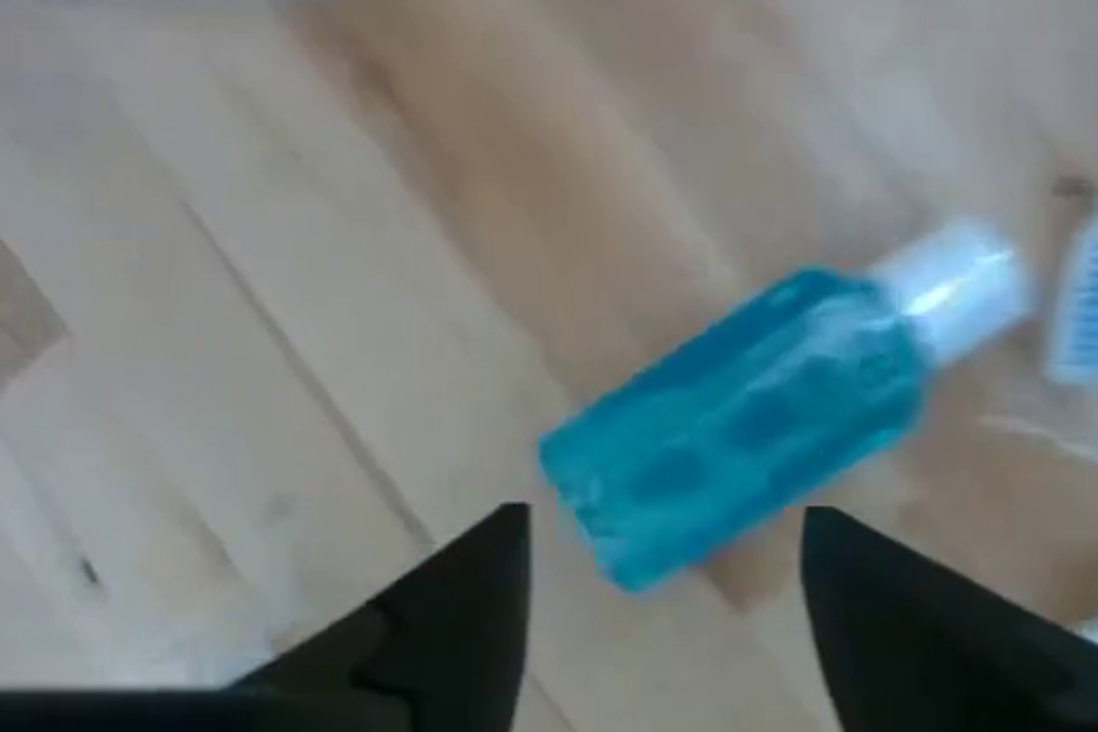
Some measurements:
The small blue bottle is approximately 1.4 in in width.
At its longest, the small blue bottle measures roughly 3.8 in.
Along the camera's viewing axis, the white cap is 5.8 in out.
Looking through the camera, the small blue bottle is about 5.4 in away.
